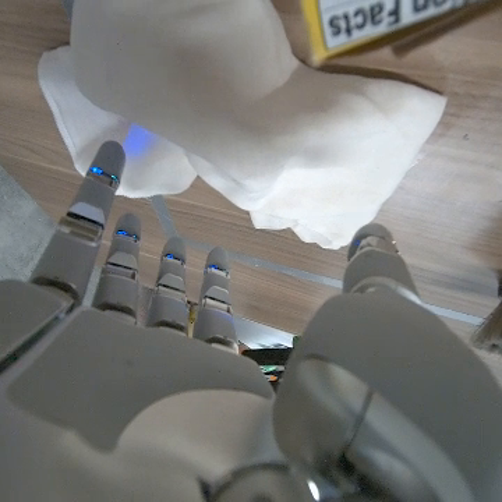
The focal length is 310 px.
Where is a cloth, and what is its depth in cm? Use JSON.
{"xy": [300, 138], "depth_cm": 15.6}
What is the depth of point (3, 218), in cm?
43.0
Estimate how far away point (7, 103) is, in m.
0.29
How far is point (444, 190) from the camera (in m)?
0.21
